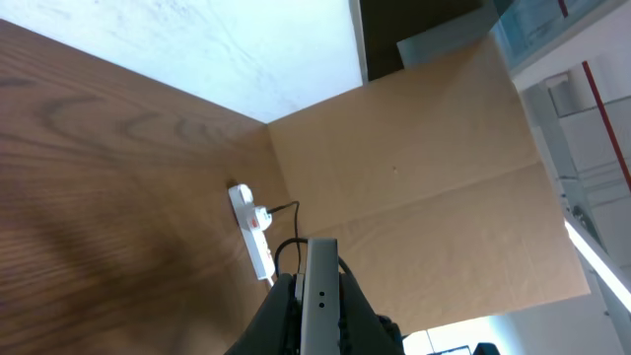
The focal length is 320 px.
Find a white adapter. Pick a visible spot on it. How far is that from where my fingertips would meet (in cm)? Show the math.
Where the fingertips would meet: pixel (315, 291), depth: about 9.5 cm
White adapter: pixel (252, 216), depth: about 65.6 cm
Ahead = object depth - fingertip depth = 65.6 - 9.5 = 56.1 cm
Right of the fingertips: about -13.3 cm
Down from the fingertips: about 4.5 cm
Straight-line distance = sqrt(ahead^2 + right^2 + down^2) = sqrt(56.1^2 + (-13.3)^2 + 4.5^2) = 57.8 cm
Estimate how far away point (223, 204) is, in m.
0.640
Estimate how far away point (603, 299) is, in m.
2.641
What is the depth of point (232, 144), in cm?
78.2
